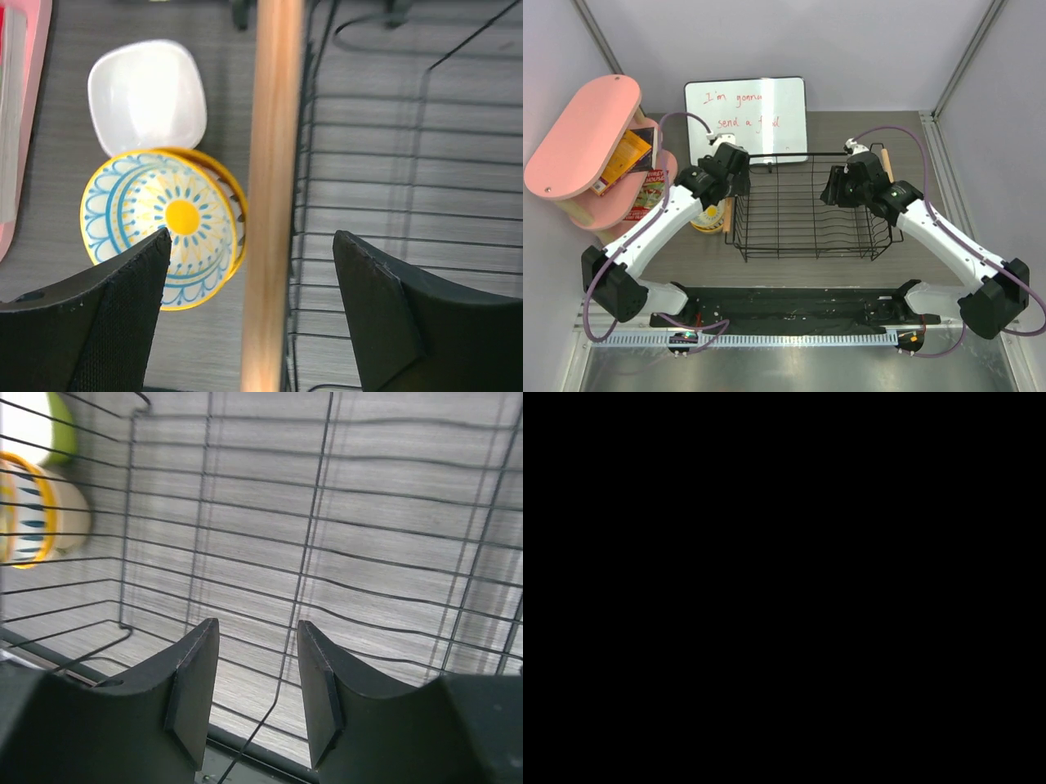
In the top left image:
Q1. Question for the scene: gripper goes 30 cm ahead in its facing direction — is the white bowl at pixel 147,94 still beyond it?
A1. no

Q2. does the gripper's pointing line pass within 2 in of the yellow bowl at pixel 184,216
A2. no

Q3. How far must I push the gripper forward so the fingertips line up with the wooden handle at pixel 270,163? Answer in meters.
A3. 0.011 m

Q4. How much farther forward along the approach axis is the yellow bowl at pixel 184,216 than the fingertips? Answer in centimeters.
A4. 7.8 cm

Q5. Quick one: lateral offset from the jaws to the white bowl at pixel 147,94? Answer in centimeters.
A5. left 10.5 cm

